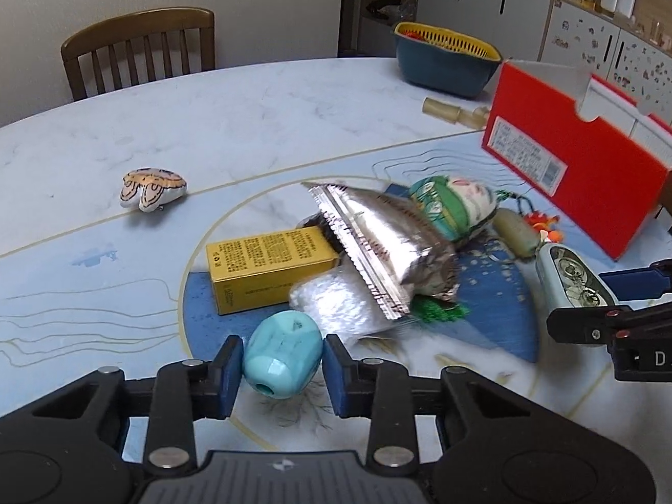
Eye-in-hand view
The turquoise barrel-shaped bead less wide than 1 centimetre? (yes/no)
No
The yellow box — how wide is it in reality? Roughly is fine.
Around 4 centimetres
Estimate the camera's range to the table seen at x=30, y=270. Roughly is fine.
Around 25 centimetres
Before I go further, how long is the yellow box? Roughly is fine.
Around 7 centimetres
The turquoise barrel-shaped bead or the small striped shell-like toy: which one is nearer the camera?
The turquoise barrel-shaped bead
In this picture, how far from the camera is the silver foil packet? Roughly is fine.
Around 20 centimetres
